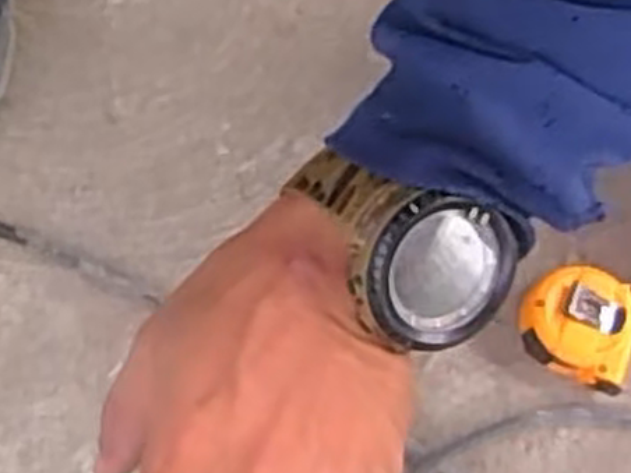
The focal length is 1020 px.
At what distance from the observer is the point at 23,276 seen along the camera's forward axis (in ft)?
1.85

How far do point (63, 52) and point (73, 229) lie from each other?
0.12 m

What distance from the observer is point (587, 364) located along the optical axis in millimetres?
577

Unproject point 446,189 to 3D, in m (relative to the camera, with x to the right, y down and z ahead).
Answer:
(0.036, -0.013, 0.304)

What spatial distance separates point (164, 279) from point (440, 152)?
310mm

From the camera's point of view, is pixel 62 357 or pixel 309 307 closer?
pixel 309 307

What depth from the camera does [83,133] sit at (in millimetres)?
608

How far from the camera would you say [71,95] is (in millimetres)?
615

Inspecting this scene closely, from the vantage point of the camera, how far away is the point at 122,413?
0.34 meters

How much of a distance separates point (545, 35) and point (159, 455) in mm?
158

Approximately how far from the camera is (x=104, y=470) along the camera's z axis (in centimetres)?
35.0

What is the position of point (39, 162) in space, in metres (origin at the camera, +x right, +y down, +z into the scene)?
(-0.163, -0.045, 0.594)

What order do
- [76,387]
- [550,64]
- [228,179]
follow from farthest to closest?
[228,179]
[76,387]
[550,64]

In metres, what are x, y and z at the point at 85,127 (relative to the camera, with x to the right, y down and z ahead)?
(-0.138, -0.066, 0.609)

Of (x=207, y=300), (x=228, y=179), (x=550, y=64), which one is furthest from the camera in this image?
(x=228, y=179)

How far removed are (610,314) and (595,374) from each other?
3.3 centimetres

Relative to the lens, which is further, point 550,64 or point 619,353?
point 619,353

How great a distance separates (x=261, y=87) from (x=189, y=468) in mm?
372

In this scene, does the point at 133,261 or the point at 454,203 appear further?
the point at 133,261

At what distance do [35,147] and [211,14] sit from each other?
142mm

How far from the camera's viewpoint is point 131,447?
13.59 inches

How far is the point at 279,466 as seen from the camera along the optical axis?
30.0 centimetres

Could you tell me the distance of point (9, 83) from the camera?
23.85 inches
